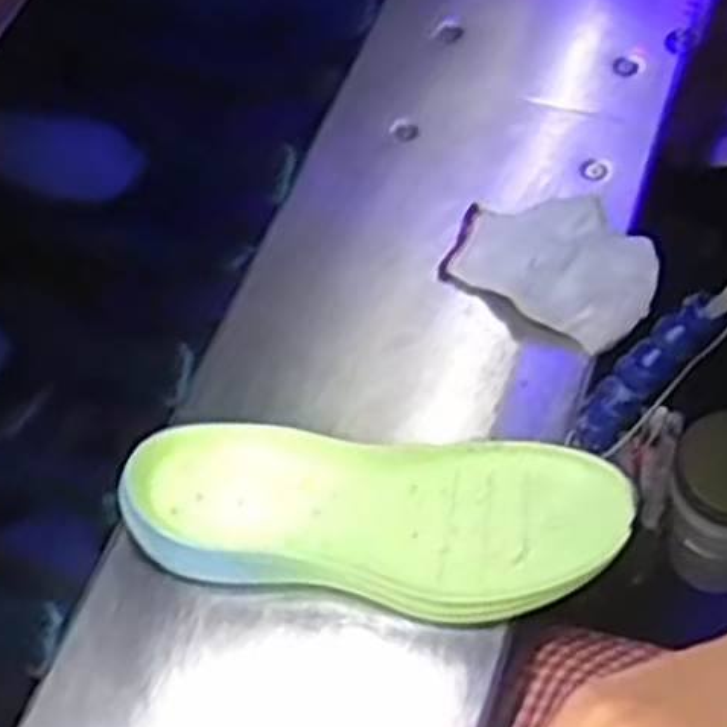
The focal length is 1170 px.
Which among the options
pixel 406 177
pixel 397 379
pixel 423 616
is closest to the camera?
pixel 423 616

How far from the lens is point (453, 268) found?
30.44 inches

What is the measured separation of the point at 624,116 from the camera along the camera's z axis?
2.777ft

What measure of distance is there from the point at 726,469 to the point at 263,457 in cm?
27.8

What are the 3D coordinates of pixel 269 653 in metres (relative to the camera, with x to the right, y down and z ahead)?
(-0.052, 0.162, 0.659)

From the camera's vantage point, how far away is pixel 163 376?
825 mm

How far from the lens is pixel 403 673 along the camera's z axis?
2.123ft

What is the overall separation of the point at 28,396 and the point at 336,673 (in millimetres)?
305

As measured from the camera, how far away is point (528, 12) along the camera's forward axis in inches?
35.68

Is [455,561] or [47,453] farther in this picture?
[47,453]

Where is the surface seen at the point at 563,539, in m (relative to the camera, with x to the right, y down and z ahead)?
(0.112, 0.098, 0.646)

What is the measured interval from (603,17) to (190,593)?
541 millimetres

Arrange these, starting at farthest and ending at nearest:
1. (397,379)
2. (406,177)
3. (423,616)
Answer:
(406,177)
(397,379)
(423,616)

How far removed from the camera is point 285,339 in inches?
30.37

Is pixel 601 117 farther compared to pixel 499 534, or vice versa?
pixel 601 117

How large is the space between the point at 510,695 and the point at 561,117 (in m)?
0.41

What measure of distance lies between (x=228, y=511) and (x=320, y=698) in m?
0.12

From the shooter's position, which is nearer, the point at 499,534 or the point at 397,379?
the point at 499,534

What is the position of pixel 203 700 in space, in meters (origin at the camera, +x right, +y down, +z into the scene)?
(-0.088, 0.186, 0.656)

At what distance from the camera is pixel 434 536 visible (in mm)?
666

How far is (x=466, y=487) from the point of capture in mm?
676

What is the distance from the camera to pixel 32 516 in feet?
2.56

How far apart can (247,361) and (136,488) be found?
13.4cm
